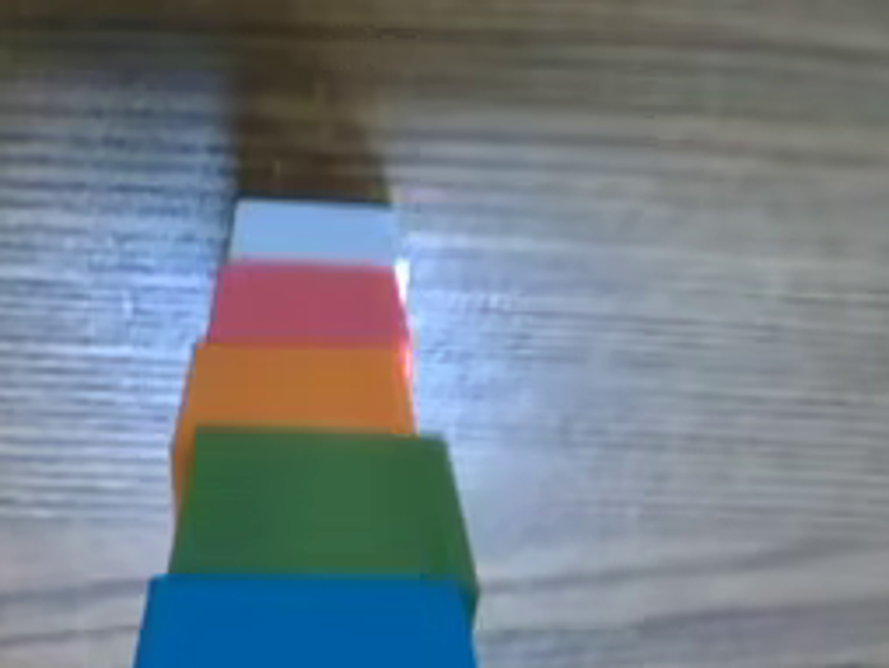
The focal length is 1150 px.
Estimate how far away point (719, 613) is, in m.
0.22
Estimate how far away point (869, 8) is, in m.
0.17
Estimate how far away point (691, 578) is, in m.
0.22
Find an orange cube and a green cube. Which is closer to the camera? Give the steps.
Orange cube: at (281, 386), depth ≈ 12.7 cm
Green cube: at (302, 501), depth ≈ 10.6 cm
Compare the depths: 10.6 < 12.7
Closer to the camera: green cube
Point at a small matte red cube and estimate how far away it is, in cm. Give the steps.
Location: (288, 306)
Opposite edges: (215, 304), (404, 304)
Size in pixels = 404 - 215 = 189 px
Actual size ≈ 2.5 cm
Distance from the camera = focal length × actual size / size in pixels = 1150 × 2.5 / 189 = 15.2 cm
